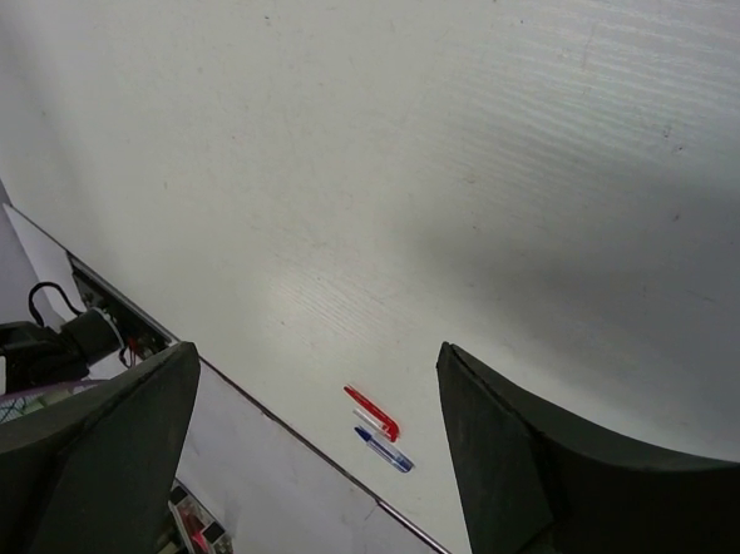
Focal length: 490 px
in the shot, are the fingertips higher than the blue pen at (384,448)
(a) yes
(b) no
(a) yes
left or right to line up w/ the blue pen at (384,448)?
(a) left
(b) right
(b) right
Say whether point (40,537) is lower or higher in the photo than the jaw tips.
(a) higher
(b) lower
(b) lower
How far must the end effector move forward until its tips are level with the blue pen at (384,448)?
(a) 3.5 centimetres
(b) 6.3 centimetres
(b) 6.3 centimetres
